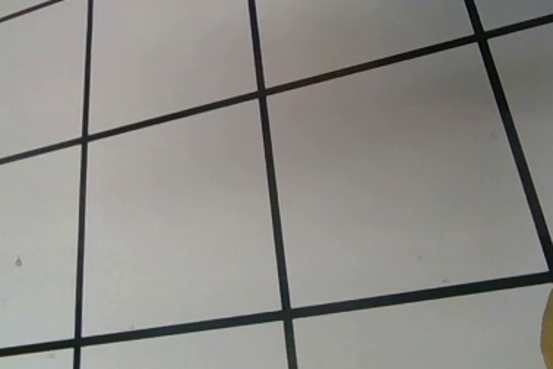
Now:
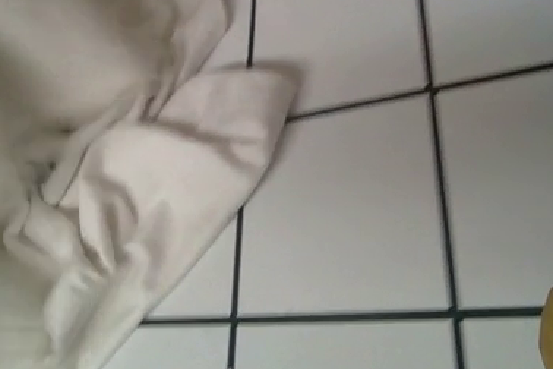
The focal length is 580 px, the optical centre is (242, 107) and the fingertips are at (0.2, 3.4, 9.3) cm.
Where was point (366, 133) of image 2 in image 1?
[202, 139]
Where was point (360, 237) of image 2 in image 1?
[199, 245]
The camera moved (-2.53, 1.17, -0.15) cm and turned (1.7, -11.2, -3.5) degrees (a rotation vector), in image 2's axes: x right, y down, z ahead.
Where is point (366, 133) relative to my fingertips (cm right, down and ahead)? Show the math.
In image 1: (202, 139)
Lens distortion: small
Corrected for the turn = (202, 139) rotated by (-1.7, 11.2, 3.5) degrees = (313, 158)
Disparity in x = 313 − 366 = -53 px
Pixels from centre = 313 − 242 = 71 px
Depth = (focal length × move right − pixels from centre × move ahead) ÷ disparity = (580 × (-2.53) − 71 × (-0.15)) ÷ (-53) = (-1467.4 − (-10.65)) ÷ (-53) = -1456.75 ÷ (-53) = 27.5 cm
Right of the camera = (x − centre x) × depth ÷ focal length = (366 − 242) × 27.5 ÷ 580 = 5.9 cm
Down from the camera = (y − centre y) × depth ÷ focal length = (133 − 107) × 27.5 ÷ 580 = 1.2 cm
Offset = (right, down, depth) − fingertips = (5.9, 1.2, 27.5) − (0.2, 3.4, 9.3) = (5.7, -2.2, 18.2) cm
Would the fingertips close on that exact spot? no
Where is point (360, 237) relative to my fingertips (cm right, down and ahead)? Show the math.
In image 1: (199, 245)
Lens distortion: small
Corrected for the turn = (199, 245) rotated by (-1.7, 11.2, 3.5) degrees = (304, 264)
Disparity in x = 304 − 360 = -56 px
Pixels from centre = 304 − 242 = 62 px
Depth = (focal length × move right − pixels from centre × move ahead) ÷ disparity = (580 × (-2.53) − 62 × (-0.15)) ÷ (-56) = (-1467.4 − (-9.3)) ÷ (-56) = -1458.1 ÷ (-56) = 26.0 cm
Right of the camera = (x − centre x) × depth ÷ focal length = (360 − 242) × 26.0 ÷ 580 = 5.3 cm
Down from the camera = (y − centre y) × depth ÷ focal length = (237 − 107) × 26.0 ÷ 580 = 5.8 cm
Offset = (right, down, depth) − fingertips = (5.3, 5.8, 26.0) − (0.2, 3.4, 9.3) = (5.1, 2.4, 16.7) cm
Would the fingertips close on that exact spot? no
